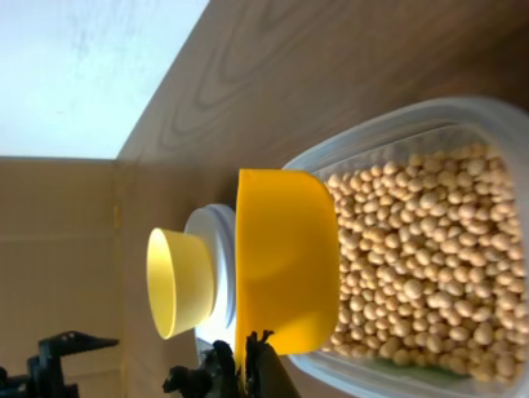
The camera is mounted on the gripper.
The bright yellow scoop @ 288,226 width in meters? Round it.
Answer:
0.03m
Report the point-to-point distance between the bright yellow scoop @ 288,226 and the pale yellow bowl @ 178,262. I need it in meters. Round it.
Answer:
0.30m
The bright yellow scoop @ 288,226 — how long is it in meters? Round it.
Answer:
0.06m
